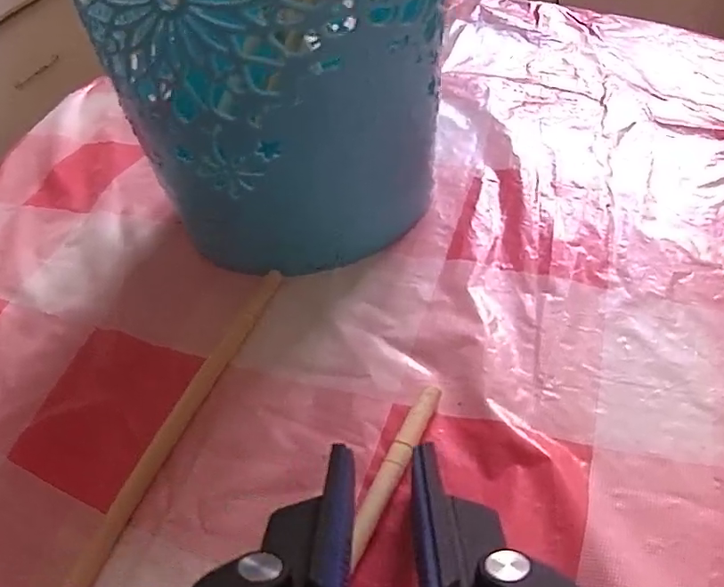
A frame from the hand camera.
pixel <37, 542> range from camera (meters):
0.12
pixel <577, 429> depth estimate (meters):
0.13
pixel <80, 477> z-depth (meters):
0.13
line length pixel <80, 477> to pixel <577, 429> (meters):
0.14
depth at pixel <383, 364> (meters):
0.15
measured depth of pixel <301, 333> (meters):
0.16
